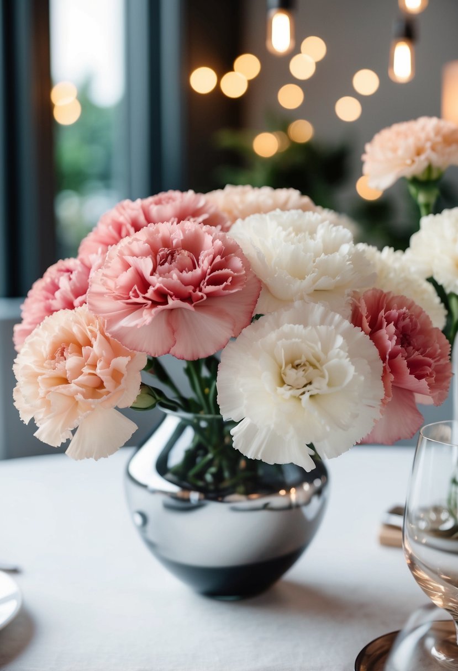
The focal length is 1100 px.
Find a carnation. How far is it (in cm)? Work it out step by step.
Pixel: (175, 289)
Edge pixels: (88, 294), (260, 287)
Span in pixels = sqrt((260 - 88)^2 + (294 - 287)^2) = 172 px
Real span: about 7.2 cm
Distance = focal length * real span / span in pixels = 1100 * 7.2 / 172 = 46.0 cm
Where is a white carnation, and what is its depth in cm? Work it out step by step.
Pixel: (300, 385)
Edge pixels: (224, 417), (378, 353)
Span in pixels = sqrt((378 - 224)^2 + (417 - 353)^2) = 167 px
Real span: about 6.8 cm
Distance = focal length * real span / span in pixels = 1100 * 6.8 / 167 = 44.8 cm
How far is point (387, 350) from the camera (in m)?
0.468
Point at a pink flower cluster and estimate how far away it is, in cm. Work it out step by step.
Pixel: (404, 361)
Edge pixels: (393, 294), (414, 433)
Span in pixels = sqrt((414 - 393)^2 + (433 - 294)^2) = 141 px
Real span: about 6.2 cm
Distance = focal length * real span / span in pixels = 1100 * 6.2 / 141 = 48.4 cm
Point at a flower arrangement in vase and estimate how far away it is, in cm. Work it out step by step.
Pixel: (242, 353)
Edge pixels: (16, 340), (450, 373)
Span in pixels = sqrt((450 - 16)^2 + (373 - 340)^2) = 435 px
Real span: about 18.7 cm
Distance = focal length * real span / span in pixels = 1100 * 18.7 / 435 = 47.3 cm
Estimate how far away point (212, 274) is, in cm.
45.9
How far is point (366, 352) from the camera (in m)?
0.455
